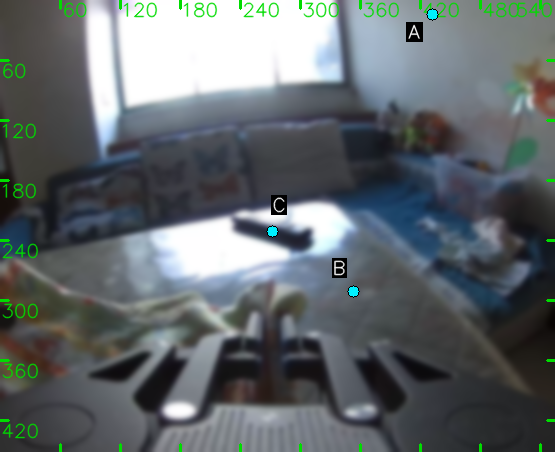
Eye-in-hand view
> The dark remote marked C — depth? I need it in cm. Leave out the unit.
51
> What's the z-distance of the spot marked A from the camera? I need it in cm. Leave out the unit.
133
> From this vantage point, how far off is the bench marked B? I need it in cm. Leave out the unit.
35
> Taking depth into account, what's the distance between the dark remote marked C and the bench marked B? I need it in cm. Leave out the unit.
20
